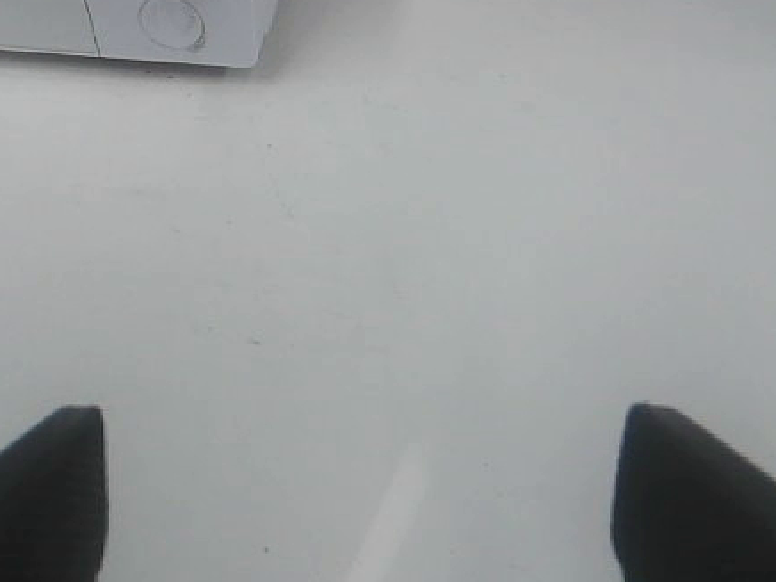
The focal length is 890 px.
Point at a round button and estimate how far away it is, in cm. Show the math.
Pixel: (169, 18)
Opposite edges: (141, 23), (203, 23)
Apparent span = 203 - 141 = 62 px
Real span ≈ 3.5 cm
Depth = focal length × real span / apparent span = 890 × 3.5 / 62 = 50.2 cm
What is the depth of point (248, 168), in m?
0.491
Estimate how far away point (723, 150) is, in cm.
51.0
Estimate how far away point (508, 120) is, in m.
0.521
